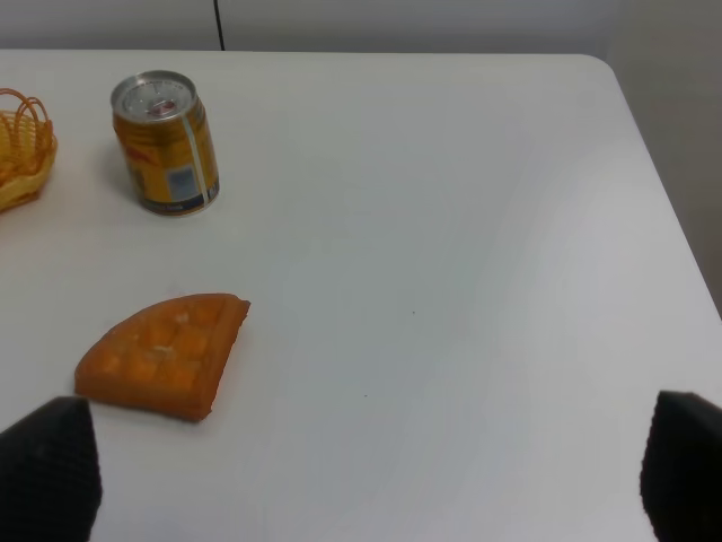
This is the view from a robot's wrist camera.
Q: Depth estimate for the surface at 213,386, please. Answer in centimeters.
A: Roughly 41.3 centimeters.
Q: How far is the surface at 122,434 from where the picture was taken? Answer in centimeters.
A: That's 41.1 centimeters.
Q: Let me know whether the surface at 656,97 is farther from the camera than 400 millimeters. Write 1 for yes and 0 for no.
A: 1
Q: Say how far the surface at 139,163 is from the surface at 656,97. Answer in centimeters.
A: It's about 58.5 centimeters.
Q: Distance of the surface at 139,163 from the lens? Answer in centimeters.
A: Depth: 48.7 centimeters.
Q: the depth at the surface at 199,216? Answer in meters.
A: Looks like 0.533 meters.
